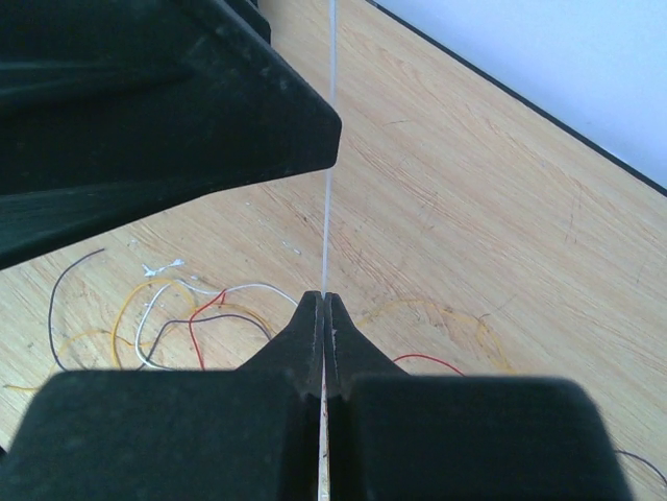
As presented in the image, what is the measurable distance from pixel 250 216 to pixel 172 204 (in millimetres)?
382

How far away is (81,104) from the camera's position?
6.3cm

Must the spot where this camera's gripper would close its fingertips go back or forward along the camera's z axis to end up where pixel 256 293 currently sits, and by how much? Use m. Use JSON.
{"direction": "forward", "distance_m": 0.277}

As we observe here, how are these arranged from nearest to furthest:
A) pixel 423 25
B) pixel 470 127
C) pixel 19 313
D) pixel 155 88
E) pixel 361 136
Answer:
pixel 155 88 → pixel 19 313 → pixel 361 136 → pixel 470 127 → pixel 423 25

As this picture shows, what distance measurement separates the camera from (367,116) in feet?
1.777

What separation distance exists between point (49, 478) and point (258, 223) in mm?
436

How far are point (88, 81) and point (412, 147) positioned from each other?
0.504 meters

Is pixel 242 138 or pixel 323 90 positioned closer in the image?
pixel 242 138

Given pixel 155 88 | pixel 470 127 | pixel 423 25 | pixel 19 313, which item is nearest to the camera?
pixel 155 88

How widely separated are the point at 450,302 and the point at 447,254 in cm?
5.9

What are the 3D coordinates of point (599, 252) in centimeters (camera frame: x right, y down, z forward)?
(33.7, -0.1, 51.7)

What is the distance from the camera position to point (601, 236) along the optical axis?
0.527 metres

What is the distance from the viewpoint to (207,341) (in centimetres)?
39.9

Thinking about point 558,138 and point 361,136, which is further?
point 558,138

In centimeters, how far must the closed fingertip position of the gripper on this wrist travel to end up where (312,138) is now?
7.2

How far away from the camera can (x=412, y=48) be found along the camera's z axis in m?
0.606

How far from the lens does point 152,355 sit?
386mm

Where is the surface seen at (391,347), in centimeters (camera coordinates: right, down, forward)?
(5.8, 9.8, 42.7)

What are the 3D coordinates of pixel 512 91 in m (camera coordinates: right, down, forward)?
(0.273, -0.251, 0.630)

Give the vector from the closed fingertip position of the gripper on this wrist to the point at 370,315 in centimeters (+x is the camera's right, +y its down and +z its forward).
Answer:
(4.2, 4.9, 28.8)

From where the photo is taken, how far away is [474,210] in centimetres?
51.2

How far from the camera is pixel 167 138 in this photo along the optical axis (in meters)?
0.074

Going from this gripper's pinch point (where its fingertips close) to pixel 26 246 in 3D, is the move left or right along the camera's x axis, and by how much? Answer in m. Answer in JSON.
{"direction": "left", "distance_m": 0.047}

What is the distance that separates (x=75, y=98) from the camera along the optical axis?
0.202 feet

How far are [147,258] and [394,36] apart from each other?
47.4 cm

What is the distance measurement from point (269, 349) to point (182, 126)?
5.0 centimetres

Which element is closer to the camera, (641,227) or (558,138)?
(641,227)
